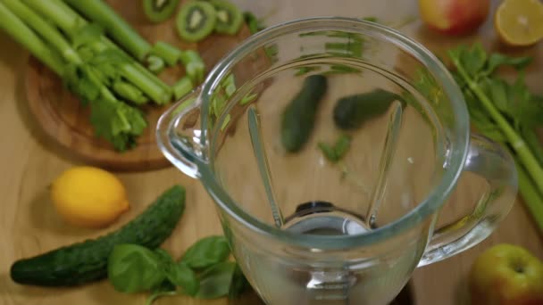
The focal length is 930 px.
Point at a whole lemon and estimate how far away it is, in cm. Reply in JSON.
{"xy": [88, 196], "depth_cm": 83.2}
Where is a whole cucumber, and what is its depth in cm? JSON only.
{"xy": [101, 248], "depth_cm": 82.1}
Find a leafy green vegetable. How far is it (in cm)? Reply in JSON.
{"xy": [134, 268], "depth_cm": 79.0}
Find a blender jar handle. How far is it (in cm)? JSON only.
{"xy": [484, 208], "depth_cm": 66.2}
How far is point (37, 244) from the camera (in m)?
0.857
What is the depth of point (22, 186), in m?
0.892
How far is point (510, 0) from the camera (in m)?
0.917
